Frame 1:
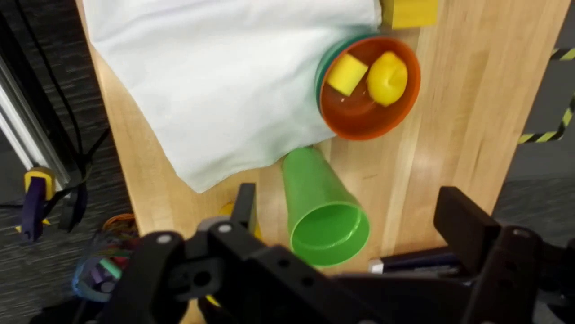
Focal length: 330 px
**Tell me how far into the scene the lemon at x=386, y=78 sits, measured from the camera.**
37.9cm

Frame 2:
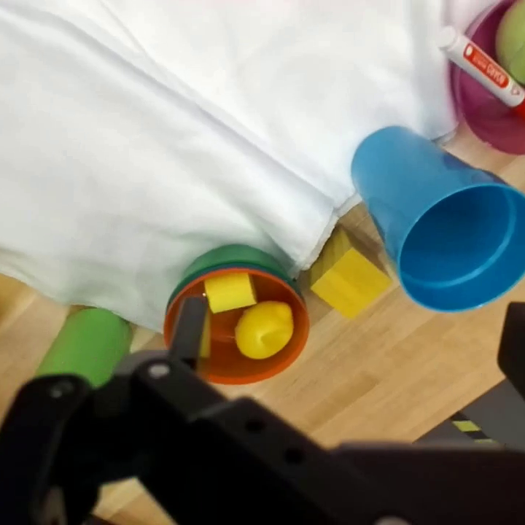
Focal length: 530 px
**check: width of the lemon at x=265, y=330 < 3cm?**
No

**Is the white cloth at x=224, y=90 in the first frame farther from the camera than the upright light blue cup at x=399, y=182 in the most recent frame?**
Yes

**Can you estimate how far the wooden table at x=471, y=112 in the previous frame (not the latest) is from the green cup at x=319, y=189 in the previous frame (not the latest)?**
28.2cm

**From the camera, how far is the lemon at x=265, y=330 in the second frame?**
45.1cm

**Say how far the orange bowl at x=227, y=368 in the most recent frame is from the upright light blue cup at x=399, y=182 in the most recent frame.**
23.8cm

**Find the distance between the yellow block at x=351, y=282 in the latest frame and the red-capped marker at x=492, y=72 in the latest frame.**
18.7cm

